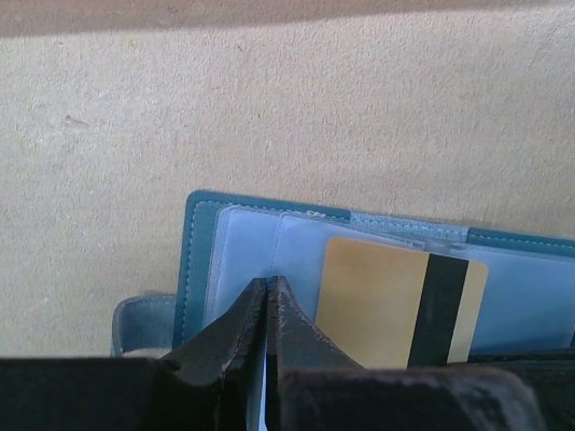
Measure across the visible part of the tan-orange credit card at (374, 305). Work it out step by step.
Actual span ≈ 5.6 cm
Edges: (320, 296), (475, 323)
Apparent span = sqrt((475 - 320)^2 + (323 - 296)^2) = 157 px
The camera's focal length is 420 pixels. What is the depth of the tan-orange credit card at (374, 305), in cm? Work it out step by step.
Depth = focal length * actual span / apparent span = 420 * 5.6 / 157 = 15.0 cm
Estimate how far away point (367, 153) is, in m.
0.147
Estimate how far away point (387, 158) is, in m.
0.148
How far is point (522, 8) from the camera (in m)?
0.138
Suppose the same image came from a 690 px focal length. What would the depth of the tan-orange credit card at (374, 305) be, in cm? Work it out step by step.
Depth = focal length * actual span / apparent span = 690 * 5.6 / 157 = 24.6 cm
